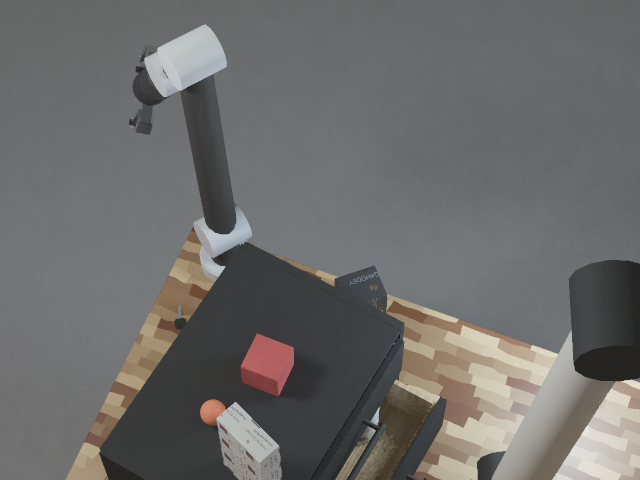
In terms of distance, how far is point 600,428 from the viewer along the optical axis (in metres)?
2.528

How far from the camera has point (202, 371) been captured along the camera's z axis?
2283 millimetres

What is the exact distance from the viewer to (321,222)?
3609mm

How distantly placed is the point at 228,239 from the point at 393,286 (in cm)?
103.1

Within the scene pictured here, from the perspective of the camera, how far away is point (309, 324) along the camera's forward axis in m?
2.321

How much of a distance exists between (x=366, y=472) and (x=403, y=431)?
0.096m

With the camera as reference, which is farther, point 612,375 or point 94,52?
point 94,52

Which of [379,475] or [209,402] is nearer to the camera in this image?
[209,402]

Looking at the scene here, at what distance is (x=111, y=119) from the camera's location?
3756mm

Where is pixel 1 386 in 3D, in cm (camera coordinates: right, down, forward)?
(-72.5, 33.4, 340.3)

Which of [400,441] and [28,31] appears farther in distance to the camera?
[28,31]

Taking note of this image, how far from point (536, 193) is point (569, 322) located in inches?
13.92

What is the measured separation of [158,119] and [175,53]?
5.306 feet

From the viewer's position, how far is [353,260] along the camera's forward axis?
11.673 feet

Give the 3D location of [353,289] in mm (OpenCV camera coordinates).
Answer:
(57, 84, 2531)

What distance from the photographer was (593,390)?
1.864 meters

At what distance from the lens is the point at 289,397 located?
2261mm
